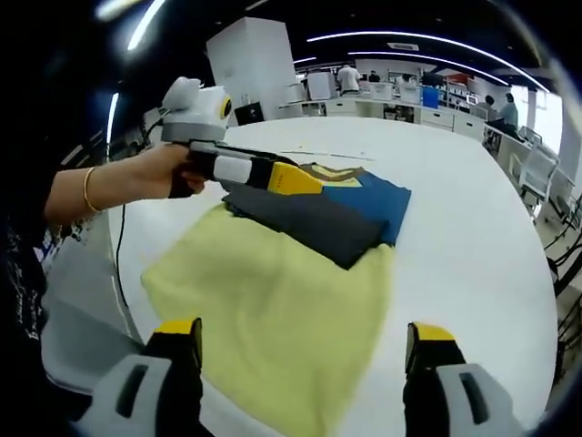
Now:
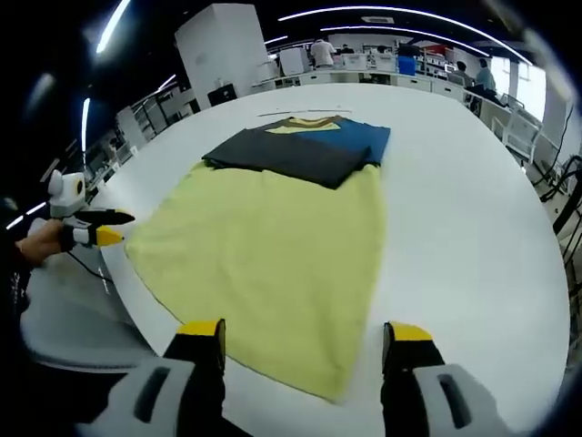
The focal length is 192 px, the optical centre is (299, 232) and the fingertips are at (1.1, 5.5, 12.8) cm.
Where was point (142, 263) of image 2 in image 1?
[158, 301]
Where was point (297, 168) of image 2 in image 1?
[314, 238]
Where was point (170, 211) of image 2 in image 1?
[187, 253]
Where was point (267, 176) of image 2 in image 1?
[284, 240]
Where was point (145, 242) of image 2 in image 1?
[162, 279]
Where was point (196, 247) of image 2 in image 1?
[212, 303]
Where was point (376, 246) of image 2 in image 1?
[375, 333]
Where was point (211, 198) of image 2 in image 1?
[228, 252]
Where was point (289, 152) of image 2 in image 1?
[308, 215]
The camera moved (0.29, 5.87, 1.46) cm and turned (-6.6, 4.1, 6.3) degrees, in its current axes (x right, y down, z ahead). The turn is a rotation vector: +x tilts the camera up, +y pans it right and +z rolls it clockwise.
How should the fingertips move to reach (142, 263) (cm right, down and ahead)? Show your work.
In image 1: (158, 301)
Lens distortion: too large to triangulate
Estimated depth ≈ 19.8 cm
Right of the camera ≈ -21.8 cm
Down from the camera ≈ 4.3 cm
Offset = (right, down, depth) - fingertips = (-21.8, 4.3, 19.8) - (1.1, 5.5, 12.8) = (-22.9, -1.2, 7.0) cm
Would the fingertips close on that exact spot? no
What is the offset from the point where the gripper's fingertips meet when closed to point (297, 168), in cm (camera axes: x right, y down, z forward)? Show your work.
In image 1: (314, 238)
Lens distortion: small
With the camera's turn undone = (314, 238) rotated by (6.6, -4.1, -6.3) degrees = (300, 215)
Parallax in y = 215 - 168 = 47 px
Pixels from centre = 215 - 232 = -17 px
Depth = (focal length × move down - pixels from centre × move ahead) / parallax = (192 × 5.87 - (-17) × 1.46) / 47 = (1127.04 - (-24.82)) / 47 = 1151.86 / 47 = 24.5 cm
Right of the camera ≈ -0.2 cm
Down from the camera ≈ -8.4 cm
Offset = (right, down, depth) - fingertips = (-0.2, -8.4, 24.5) - (1.1, 5.5, 12.8) = (-1.3, -13.9, 11.7) cm
Would the fingertips close on that exact spot? no
